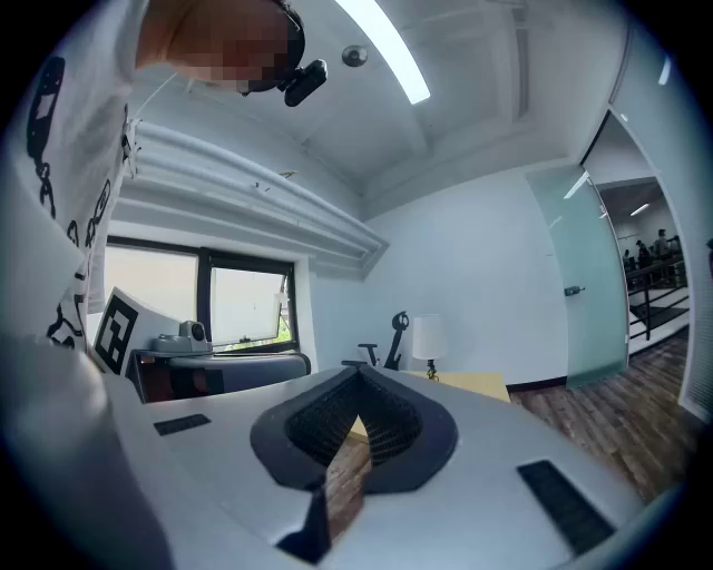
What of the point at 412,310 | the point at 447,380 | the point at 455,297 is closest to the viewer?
the point at 447,380

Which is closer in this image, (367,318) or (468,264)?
(468,264)

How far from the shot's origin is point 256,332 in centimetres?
162.6

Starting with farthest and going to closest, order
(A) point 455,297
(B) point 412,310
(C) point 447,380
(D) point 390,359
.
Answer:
1. (B) point 412,310
2. (A) point 455,297
3. (D) point 390,359
4. (C) point 447,380

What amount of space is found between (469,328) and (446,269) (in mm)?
712

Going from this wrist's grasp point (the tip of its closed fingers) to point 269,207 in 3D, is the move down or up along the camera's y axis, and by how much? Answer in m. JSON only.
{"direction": "up", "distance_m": 0.646}

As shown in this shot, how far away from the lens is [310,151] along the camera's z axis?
1.884 m

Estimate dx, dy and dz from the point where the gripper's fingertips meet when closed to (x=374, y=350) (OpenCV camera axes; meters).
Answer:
(0.252, 0.886, 2.180)

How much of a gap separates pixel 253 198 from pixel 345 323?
1616 millimetres

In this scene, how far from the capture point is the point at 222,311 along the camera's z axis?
134.5 centimetres

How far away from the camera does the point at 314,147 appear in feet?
6.188

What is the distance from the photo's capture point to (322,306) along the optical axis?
71.04 inches

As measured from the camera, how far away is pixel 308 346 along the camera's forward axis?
63.98 inches

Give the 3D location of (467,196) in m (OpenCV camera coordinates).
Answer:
(1.314, -1.050, 1.677)

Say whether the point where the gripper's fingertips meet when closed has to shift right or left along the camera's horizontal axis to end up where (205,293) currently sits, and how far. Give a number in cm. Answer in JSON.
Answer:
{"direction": "left", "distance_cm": 126.3}

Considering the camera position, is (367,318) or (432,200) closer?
(432,200)

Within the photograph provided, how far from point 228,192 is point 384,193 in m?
2.147

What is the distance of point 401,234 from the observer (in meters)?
2.178

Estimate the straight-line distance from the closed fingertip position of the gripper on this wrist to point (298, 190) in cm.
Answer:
127.2

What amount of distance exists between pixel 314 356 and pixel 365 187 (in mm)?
2667

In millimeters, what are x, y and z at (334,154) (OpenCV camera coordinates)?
(-326, -1863, 2055)

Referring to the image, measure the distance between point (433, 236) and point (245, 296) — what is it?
87.63 inches

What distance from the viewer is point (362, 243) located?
2156 mm

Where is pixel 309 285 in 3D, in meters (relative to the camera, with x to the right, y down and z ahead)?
(-0.489, 0.016, 1.665)

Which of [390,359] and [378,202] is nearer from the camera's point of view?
[390,359]

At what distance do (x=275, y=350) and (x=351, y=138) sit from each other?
2766 millimetres

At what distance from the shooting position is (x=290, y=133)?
5.174ft
